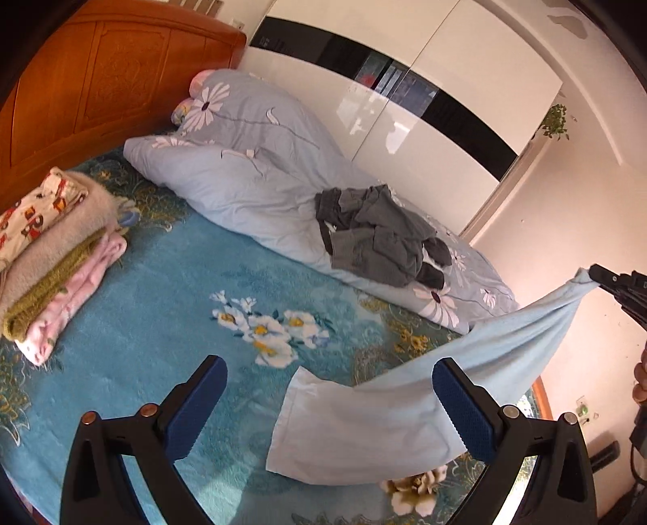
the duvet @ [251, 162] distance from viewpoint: 568 mm
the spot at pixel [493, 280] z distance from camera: 1122 mm
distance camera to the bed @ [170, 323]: 351 mm
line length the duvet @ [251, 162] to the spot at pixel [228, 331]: 434 mm
